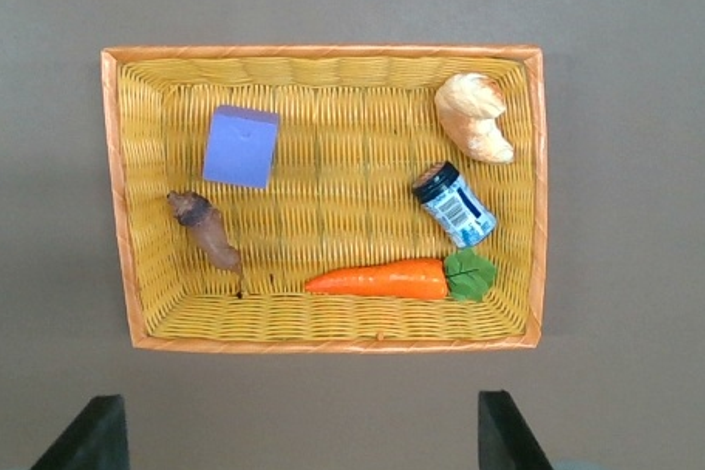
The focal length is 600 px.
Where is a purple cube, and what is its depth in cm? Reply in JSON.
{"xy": [243, 144], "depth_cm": 53.7}
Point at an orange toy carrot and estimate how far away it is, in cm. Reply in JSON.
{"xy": [379, 279], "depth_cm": 59.9}
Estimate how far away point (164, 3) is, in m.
0.584
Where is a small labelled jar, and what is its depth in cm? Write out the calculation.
Pixel: (459, 206)
Endpoints: (427, 173), (482, 240)
Size in the image = √((482 - 427)² + (240 - 173)²) = 87 px
Actual size ≈ 8.2 cm
Depth = focal length × actual size / size in the image = 600 × 8.2 / 87 = 56.6 cm
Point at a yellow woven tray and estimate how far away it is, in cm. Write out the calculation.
Pixel: (132, 215)
Endpoints: (113, 199), (546, 199)
Size in the image = 546 - 113 = 433 px
Actual size ≈ 39.5 cm
Depth = focal length × actual size / size in the image = 600 × 39.5 / 433 = 54.7 cm
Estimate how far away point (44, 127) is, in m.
0.602
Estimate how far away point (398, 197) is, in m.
0.608
